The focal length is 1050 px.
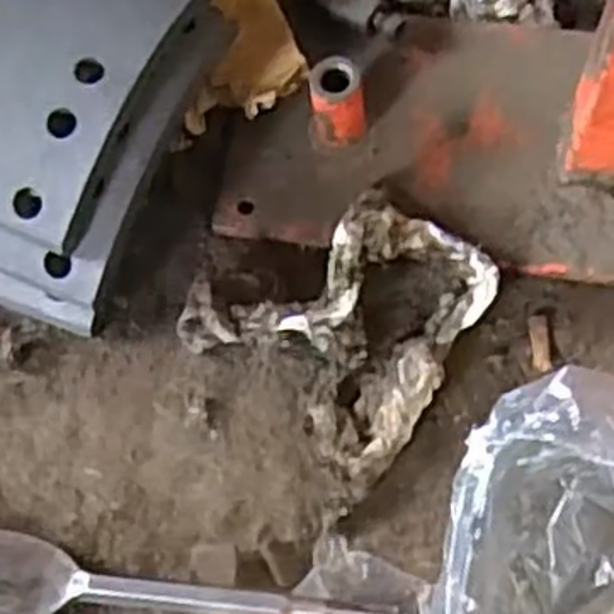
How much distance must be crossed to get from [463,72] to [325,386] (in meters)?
0.21

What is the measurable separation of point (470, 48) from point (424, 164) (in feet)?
0.28

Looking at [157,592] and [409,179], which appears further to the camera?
[409,179]

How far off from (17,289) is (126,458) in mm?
112

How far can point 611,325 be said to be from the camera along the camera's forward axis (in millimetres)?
596

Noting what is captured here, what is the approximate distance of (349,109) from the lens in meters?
0.59

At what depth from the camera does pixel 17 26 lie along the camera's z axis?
559 mm

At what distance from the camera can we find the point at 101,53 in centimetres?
55.2

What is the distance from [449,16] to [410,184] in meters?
0.12

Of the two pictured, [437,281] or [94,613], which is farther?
[437,281]

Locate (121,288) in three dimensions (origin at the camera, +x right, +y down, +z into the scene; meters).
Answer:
(-0.107, -0.011, 0.603)

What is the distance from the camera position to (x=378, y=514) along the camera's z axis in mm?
554

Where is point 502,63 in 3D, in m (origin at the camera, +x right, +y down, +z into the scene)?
(0.119, -0.148, 0.639)

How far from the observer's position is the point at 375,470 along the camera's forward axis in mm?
550

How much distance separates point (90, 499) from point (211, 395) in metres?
0.09

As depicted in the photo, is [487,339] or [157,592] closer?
[157,592]

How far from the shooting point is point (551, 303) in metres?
0.60

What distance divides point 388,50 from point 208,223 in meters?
0.15

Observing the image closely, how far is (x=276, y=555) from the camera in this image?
544 mm

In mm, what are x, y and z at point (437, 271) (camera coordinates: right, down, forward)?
(74, -20, 597)

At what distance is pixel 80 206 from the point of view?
540mm
